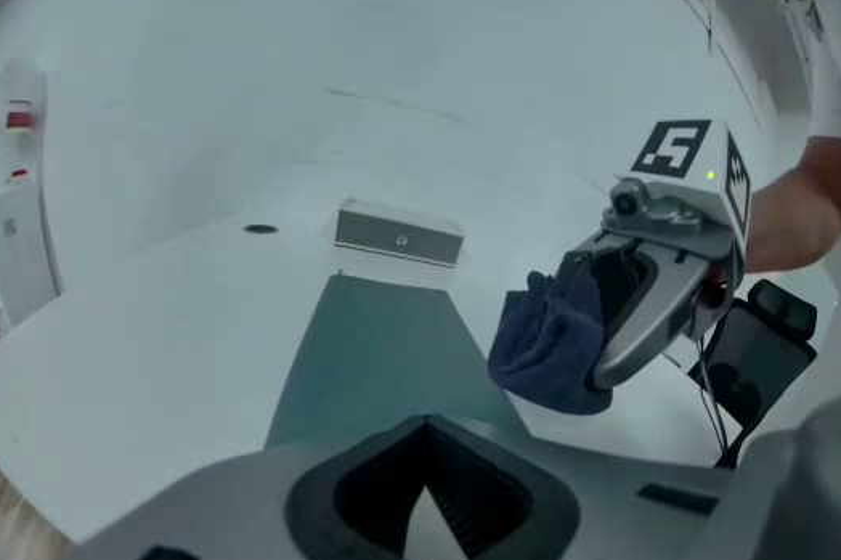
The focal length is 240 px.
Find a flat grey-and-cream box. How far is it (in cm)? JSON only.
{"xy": [397, 235], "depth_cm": 44.4}
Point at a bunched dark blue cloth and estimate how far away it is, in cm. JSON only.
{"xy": [551, 350], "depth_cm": 10.9}
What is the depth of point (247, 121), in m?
0.415
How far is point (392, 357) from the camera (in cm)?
18.5
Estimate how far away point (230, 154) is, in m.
0.437
